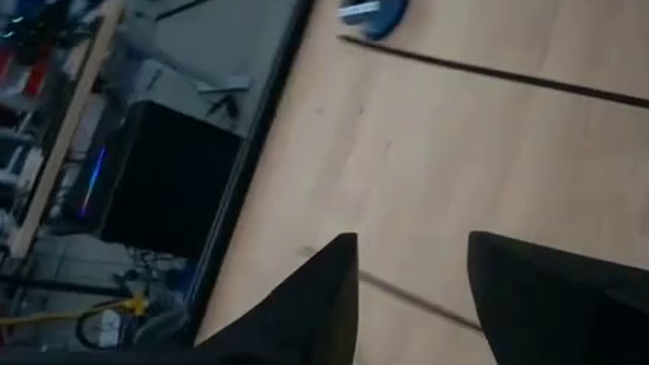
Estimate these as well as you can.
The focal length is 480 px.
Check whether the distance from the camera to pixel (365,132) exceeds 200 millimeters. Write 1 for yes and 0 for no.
1
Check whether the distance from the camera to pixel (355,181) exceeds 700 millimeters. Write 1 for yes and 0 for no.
0
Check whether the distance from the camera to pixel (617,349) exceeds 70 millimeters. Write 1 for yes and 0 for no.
0
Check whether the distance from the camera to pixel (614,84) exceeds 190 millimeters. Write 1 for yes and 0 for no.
1
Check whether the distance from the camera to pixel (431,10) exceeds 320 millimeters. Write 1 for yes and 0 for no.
1
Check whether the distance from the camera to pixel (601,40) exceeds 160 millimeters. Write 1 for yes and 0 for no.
1
